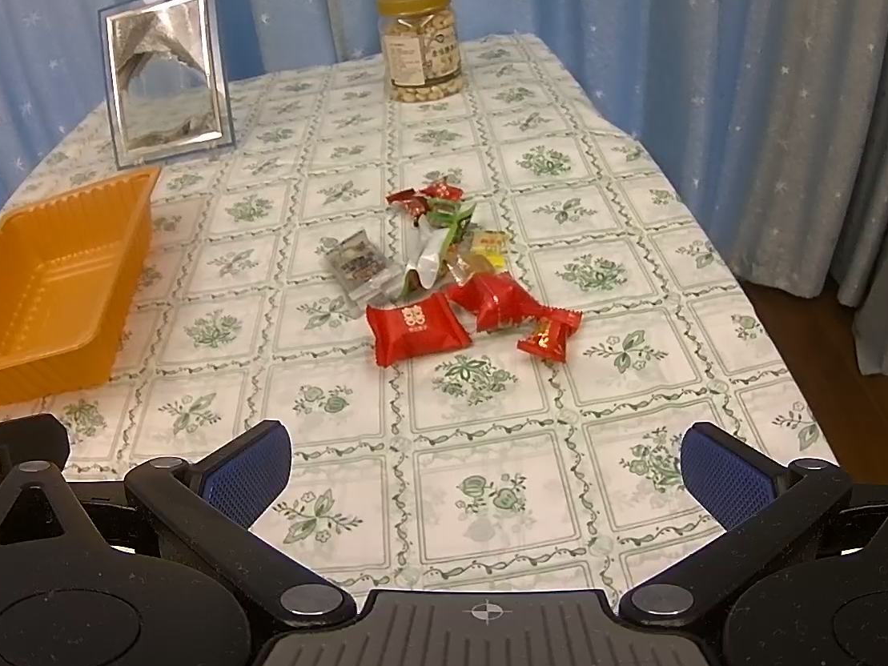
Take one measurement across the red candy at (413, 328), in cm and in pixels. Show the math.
True size ≈ 5.9 cm
Edges: (374, 337), (457, 319)
Size in pixels = √((457 - 374)² + (337 - 319)²) = 85 px
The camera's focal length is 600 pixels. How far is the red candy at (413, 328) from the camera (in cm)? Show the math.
Distance = focal length · true size / size in pixels = 600 · 5.9 / 85 = 41.6 cm
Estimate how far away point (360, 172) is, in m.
0.608
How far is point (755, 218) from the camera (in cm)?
139.2
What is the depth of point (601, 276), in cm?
45.5
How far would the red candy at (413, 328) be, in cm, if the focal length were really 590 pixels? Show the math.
Distance = focal length · true size / size in pixels = 590 · 5.9 / 85 = 41.0 cm
